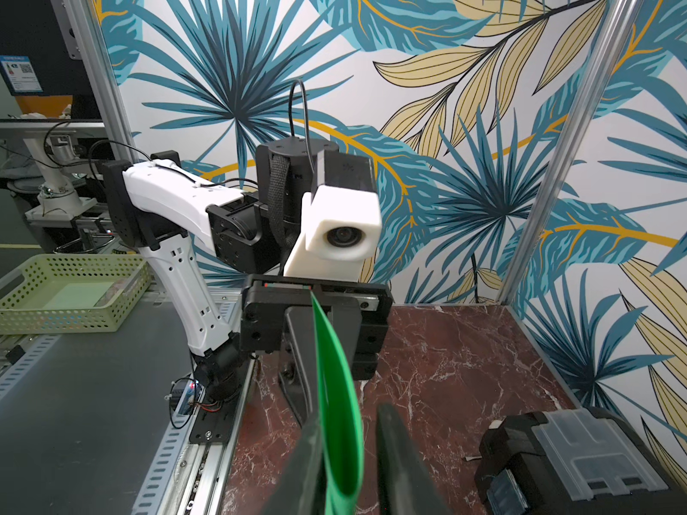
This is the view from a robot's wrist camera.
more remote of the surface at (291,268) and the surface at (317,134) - The surface at (317,134).
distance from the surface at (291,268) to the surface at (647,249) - 0.673 m.
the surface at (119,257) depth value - 0.845 m.
